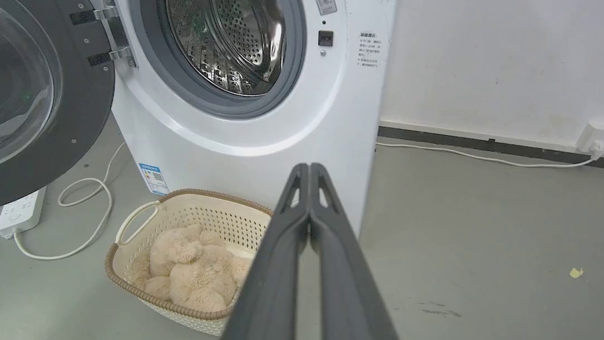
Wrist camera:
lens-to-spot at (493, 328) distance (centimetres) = 54
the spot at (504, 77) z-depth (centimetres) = 81
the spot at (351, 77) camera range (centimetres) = 41
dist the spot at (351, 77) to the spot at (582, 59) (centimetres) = 80
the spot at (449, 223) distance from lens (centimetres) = 74
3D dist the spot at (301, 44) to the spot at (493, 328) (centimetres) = 65
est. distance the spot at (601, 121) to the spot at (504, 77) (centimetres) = 33
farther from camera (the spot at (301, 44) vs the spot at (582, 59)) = spot at (582, 59)
